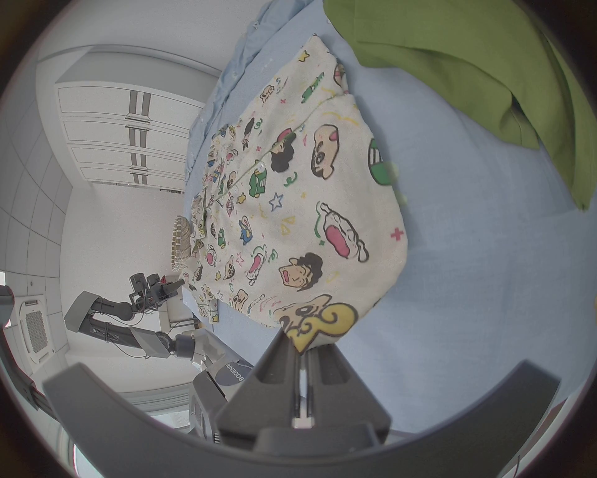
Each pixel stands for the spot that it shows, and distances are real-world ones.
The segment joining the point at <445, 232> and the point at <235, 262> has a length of 0.28m.
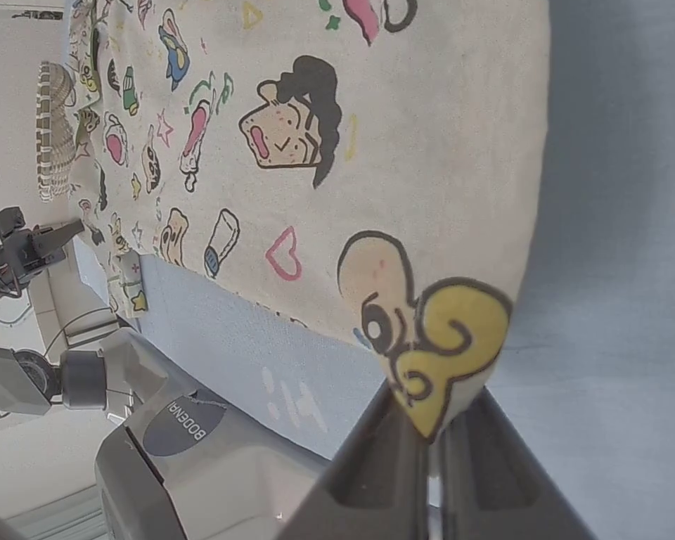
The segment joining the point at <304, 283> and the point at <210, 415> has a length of 0.20m.
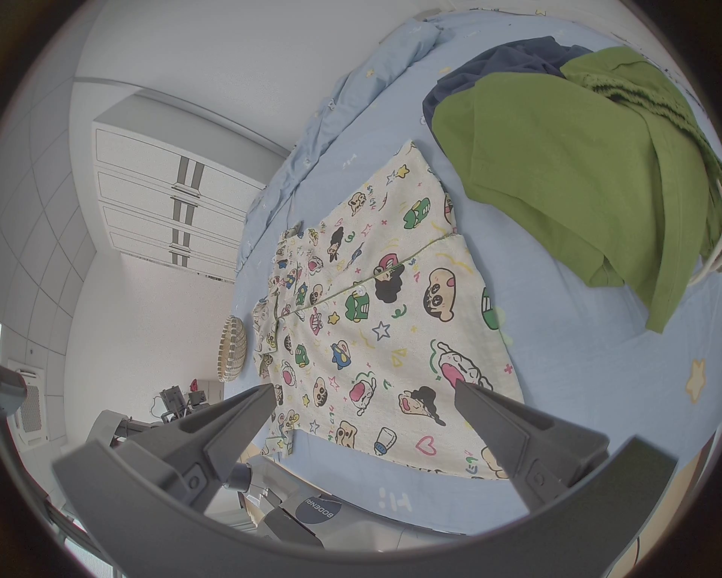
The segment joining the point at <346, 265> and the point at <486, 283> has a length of 0.22m.
